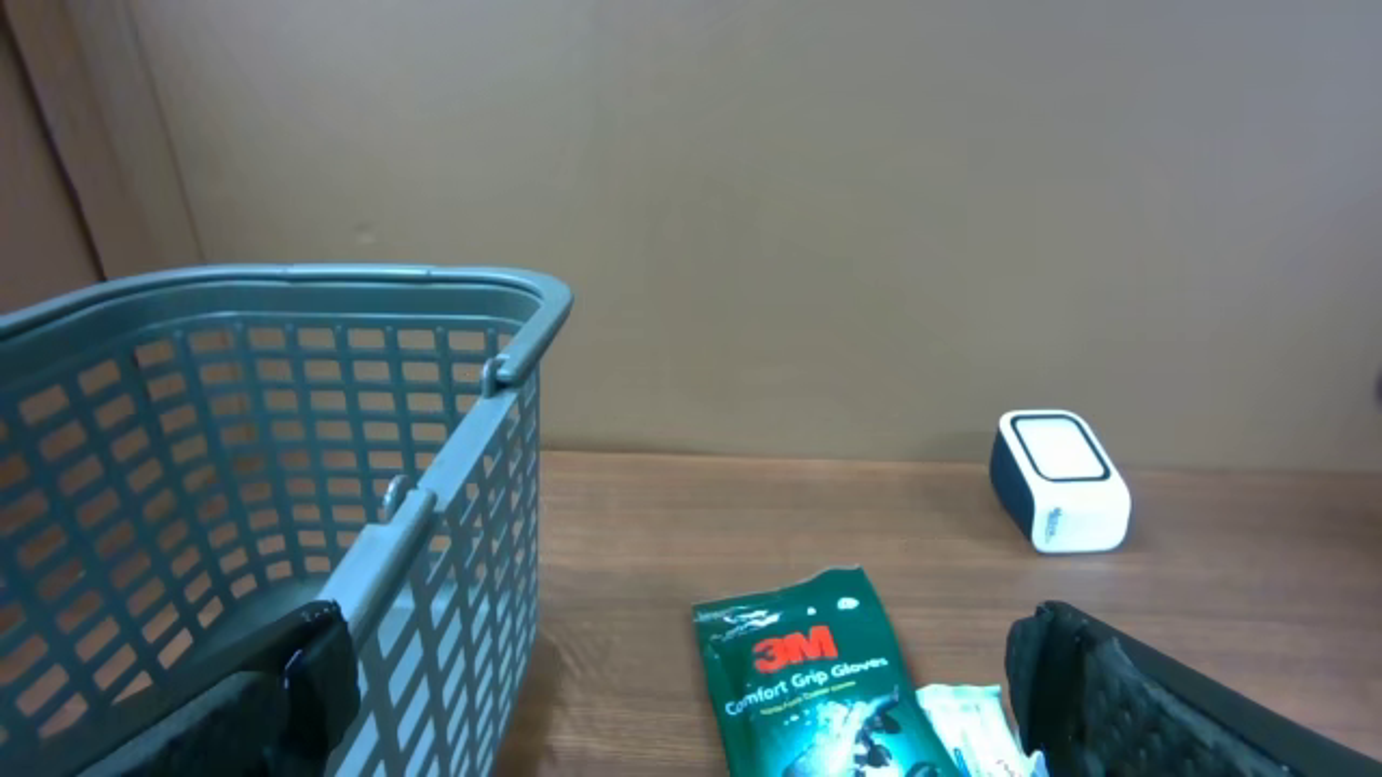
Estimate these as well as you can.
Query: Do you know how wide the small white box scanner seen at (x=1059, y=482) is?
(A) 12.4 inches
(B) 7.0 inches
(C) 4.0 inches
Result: C
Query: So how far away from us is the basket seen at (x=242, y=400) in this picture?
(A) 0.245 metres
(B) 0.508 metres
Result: B
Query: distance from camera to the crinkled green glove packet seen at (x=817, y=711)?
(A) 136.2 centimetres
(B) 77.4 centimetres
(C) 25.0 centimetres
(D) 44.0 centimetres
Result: D
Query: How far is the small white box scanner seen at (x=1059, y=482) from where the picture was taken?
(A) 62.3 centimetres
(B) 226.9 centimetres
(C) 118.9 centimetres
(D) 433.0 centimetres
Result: A
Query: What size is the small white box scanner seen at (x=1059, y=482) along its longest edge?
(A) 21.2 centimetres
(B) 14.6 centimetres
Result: B
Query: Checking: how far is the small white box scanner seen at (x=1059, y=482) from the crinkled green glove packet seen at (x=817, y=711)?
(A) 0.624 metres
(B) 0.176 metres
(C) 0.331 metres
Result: C
